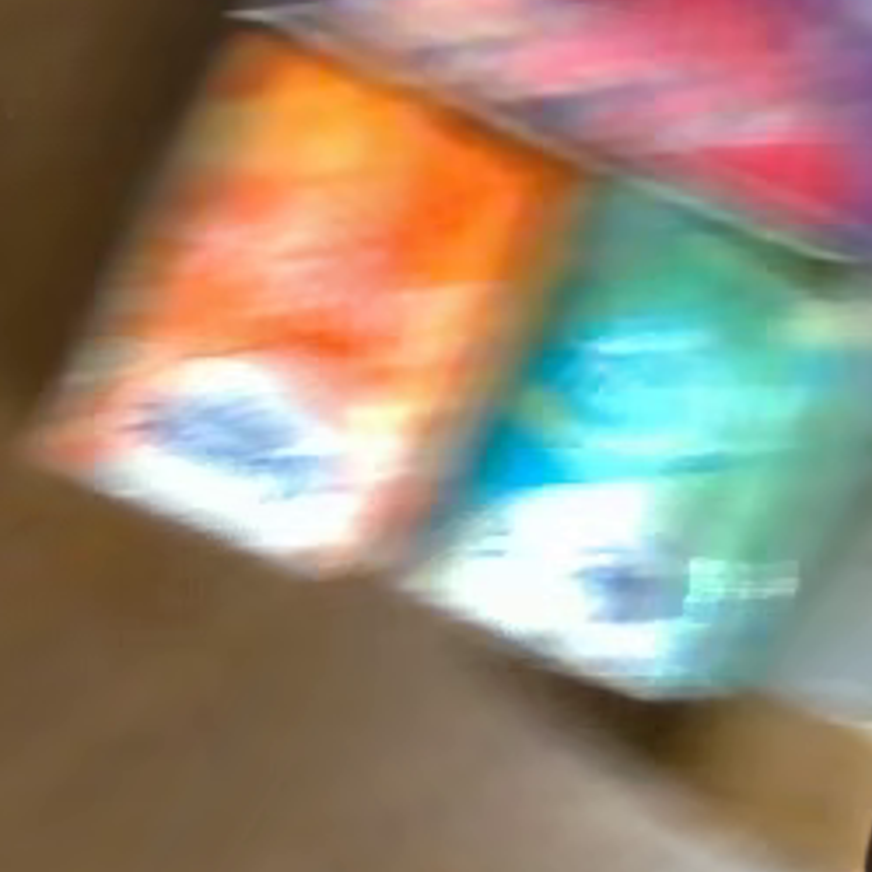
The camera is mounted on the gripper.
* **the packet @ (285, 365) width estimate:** 2.3 inches.
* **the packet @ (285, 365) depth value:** 7.0 inches.
